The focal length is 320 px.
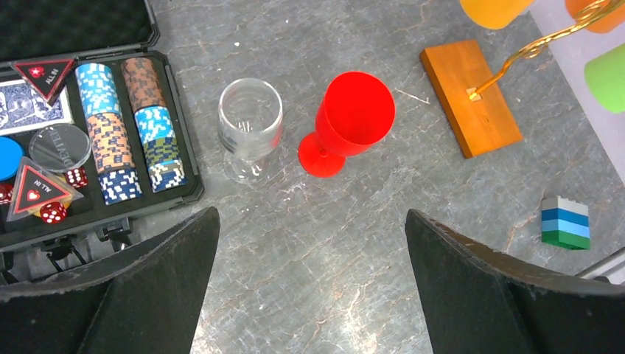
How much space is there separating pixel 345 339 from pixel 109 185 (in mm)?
355

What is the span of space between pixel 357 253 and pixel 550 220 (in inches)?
13.90

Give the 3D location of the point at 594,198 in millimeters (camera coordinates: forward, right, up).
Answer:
(600, 527, -38)

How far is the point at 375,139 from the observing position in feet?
1.14

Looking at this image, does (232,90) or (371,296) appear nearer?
(232,90)

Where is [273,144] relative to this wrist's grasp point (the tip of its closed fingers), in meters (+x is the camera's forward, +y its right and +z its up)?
(0.185, -0.045, 0.054)

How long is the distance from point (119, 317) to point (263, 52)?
0.50 metres

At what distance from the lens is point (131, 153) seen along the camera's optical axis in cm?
38.2

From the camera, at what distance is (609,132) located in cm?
63.9

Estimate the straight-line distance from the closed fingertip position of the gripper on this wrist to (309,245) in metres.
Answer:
0.32

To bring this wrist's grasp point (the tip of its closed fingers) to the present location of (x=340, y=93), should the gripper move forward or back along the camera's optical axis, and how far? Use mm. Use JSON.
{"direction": "forward", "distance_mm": 218}

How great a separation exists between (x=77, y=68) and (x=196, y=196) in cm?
21.0

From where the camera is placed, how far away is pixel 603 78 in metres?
0.41

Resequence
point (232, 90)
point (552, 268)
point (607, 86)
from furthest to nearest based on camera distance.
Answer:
point (552, 268), point (607, 86), point (232, 90)

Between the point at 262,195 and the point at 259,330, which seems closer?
the point at 259,330

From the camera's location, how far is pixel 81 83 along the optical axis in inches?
14.81

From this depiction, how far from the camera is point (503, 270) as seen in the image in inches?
3.12

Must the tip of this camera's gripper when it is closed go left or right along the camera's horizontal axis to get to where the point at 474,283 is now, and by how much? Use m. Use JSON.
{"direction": "right", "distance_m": 0.044}

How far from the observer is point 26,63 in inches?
14.63

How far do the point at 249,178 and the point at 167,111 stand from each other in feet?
0.45

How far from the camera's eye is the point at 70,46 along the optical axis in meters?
0.39

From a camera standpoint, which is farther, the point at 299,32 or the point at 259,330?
the point at 299,32

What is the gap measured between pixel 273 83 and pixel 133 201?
26.6 cm

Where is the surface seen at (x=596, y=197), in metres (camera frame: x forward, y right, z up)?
(0.601, 0.532, -0.037)

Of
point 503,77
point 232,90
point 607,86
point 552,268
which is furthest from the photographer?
point 503,77

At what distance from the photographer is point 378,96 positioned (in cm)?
36.3

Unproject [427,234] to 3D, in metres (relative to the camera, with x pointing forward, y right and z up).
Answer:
(0.120, 0.041, -0.021)
